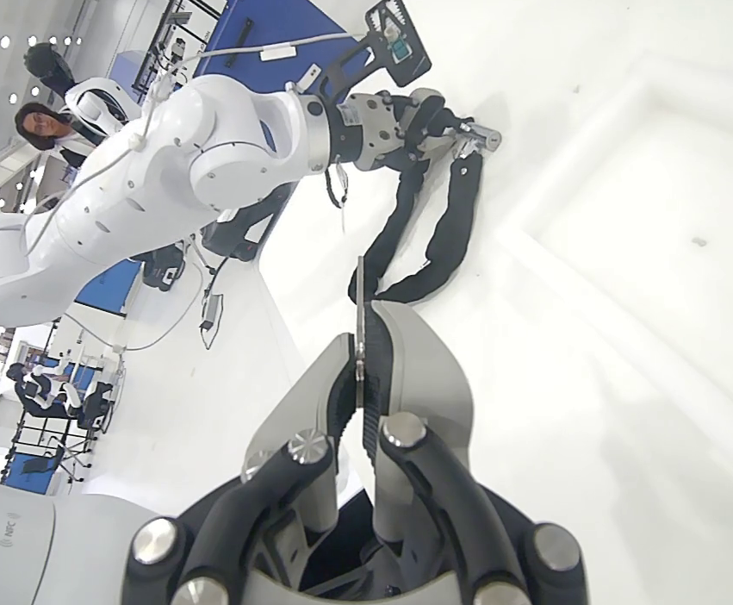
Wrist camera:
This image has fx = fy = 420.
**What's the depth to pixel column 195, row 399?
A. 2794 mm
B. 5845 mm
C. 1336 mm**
A

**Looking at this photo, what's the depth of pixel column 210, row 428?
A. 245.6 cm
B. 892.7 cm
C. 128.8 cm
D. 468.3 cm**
A

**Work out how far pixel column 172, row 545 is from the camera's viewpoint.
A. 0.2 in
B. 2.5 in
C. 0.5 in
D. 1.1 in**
B

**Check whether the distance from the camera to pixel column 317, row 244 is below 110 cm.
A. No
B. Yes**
B

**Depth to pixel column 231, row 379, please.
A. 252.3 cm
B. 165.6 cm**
A

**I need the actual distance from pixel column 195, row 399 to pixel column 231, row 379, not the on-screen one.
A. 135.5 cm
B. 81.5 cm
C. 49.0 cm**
C

